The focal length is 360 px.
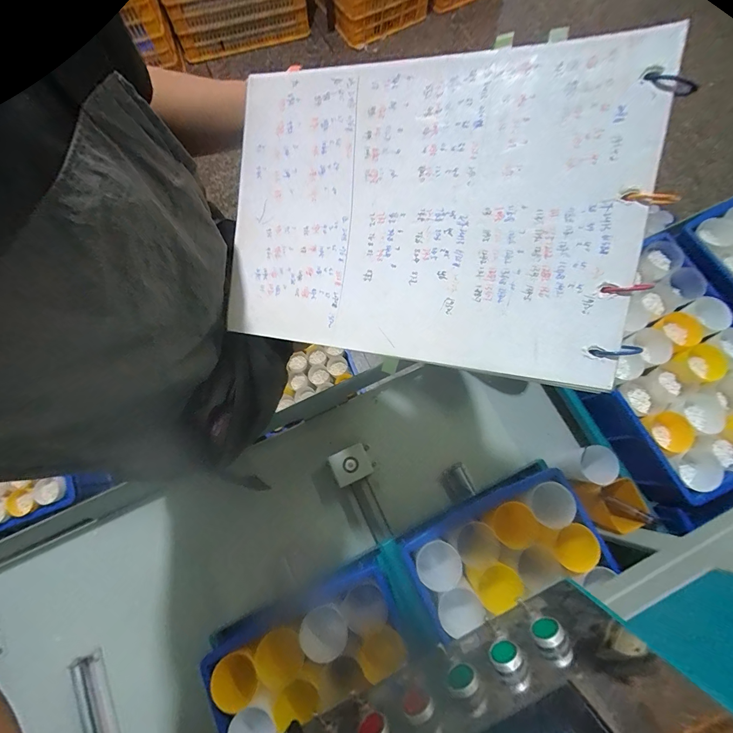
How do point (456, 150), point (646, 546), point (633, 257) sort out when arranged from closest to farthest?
point (633, 257) → point (456, 150) → point (646, 546)

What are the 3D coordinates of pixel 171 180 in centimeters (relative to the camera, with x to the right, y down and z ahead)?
(-12.2, -11.6, 22.3)

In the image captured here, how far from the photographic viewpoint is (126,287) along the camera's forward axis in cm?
20.6

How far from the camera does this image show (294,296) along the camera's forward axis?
29.0cm

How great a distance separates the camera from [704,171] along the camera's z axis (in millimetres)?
1701

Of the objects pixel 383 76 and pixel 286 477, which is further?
pixel 286 477

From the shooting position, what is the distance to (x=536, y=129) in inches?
8.57

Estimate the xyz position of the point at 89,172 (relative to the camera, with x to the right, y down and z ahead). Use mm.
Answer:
(-139, -97, 179)

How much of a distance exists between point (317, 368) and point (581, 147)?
94.5 cm

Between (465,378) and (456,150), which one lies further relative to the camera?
(465,378)

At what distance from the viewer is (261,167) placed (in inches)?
11.42

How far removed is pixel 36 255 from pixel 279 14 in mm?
1951

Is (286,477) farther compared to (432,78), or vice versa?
(286,477)

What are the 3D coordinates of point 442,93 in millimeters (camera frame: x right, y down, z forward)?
(50, -182, 238)

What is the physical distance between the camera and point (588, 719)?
25.2 centimetres

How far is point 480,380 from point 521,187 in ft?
1.79

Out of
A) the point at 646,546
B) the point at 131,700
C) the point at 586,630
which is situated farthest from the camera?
the point at 131,700

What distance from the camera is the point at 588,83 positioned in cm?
20.6

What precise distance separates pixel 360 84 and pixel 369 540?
2.126 ft

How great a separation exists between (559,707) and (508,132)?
40.7 centimetres

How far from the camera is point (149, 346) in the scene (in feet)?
0.78

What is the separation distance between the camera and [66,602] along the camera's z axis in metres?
0.62

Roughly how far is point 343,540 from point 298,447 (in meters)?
0.19
